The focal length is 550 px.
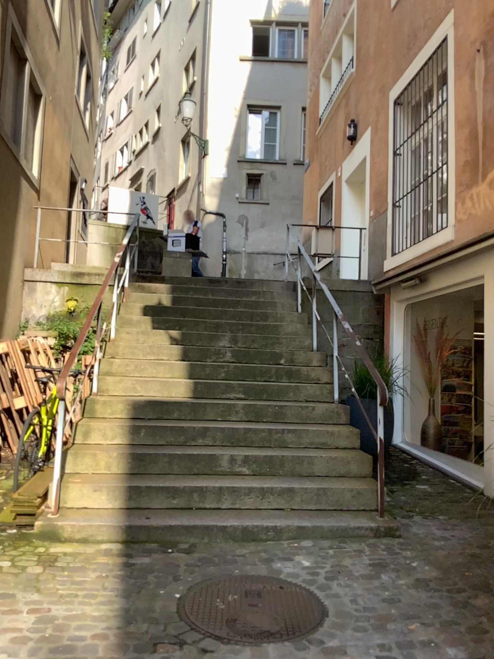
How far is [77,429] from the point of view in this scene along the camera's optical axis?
4.52 metres

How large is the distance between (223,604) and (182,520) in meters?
1.01

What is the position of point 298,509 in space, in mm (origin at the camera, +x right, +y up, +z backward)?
(358, -1292, -3877)

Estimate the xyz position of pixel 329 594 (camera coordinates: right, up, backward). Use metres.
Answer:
(0.42, -1.38, -2.82)

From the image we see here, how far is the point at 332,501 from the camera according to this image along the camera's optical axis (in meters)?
3.93

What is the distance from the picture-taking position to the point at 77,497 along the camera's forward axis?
12.4 feet

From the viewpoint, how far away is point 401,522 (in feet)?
12.7

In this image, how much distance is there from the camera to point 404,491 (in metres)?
4.63

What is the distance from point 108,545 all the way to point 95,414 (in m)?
1.65

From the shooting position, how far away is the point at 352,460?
4355mm

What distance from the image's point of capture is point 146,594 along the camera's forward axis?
2744mm

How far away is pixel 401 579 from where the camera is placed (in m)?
2.98

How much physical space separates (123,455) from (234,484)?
89 centimetres

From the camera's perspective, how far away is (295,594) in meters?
2.79

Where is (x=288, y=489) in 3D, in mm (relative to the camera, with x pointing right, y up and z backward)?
(296, -1191, -4031)
